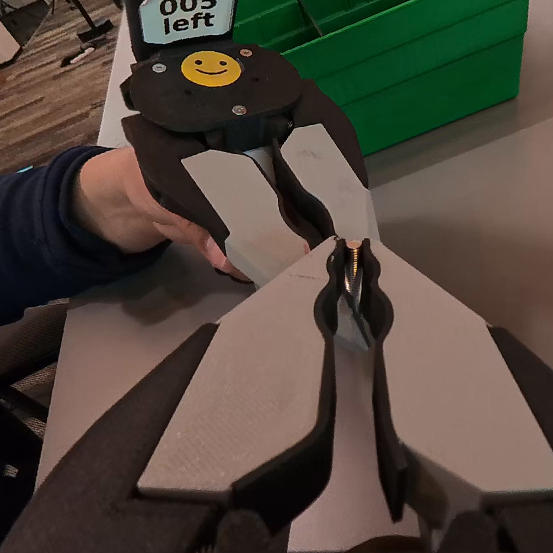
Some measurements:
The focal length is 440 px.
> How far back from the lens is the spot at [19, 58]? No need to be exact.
Around 540 centimetres.
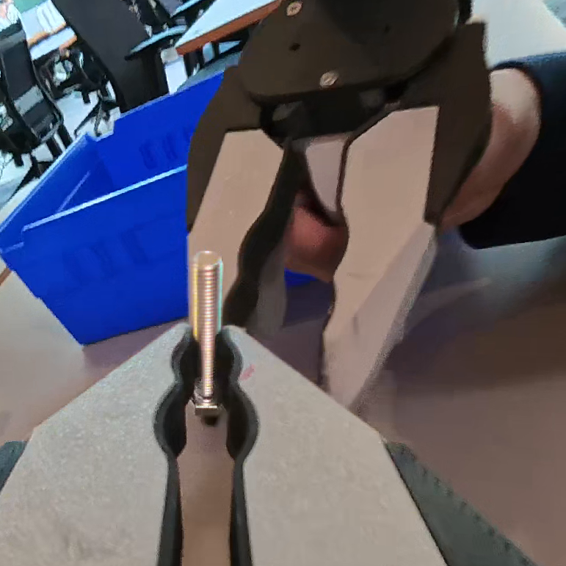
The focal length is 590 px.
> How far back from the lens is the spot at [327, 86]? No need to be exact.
Around 21 centimetres.
